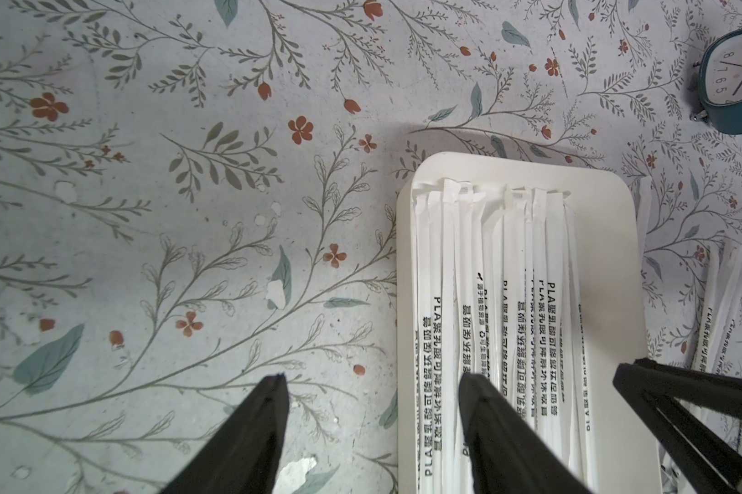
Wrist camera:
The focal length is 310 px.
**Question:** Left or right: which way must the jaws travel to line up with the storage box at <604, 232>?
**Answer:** right

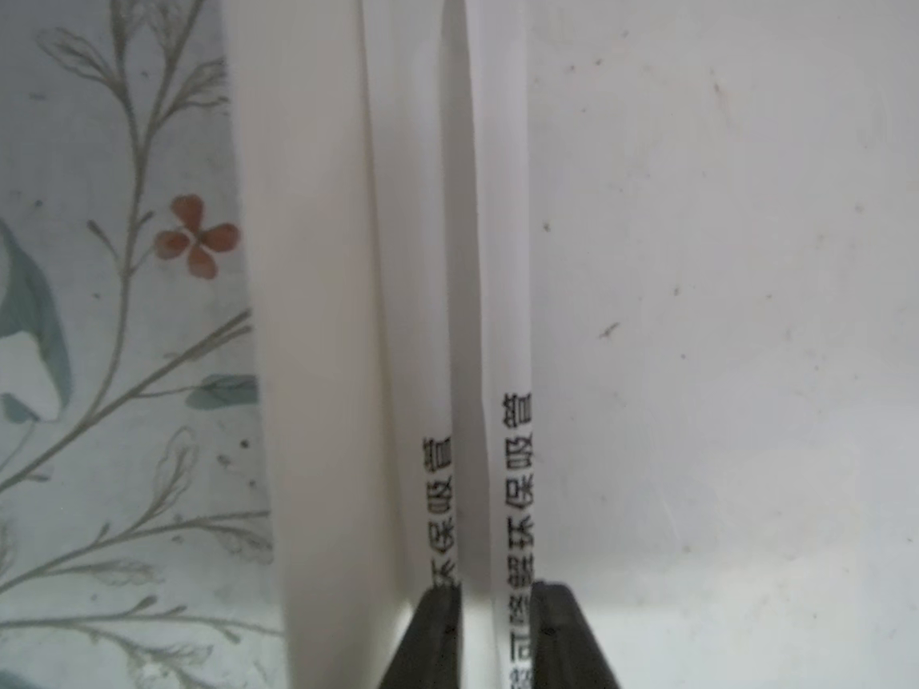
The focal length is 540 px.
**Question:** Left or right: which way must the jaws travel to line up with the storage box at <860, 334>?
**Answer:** right

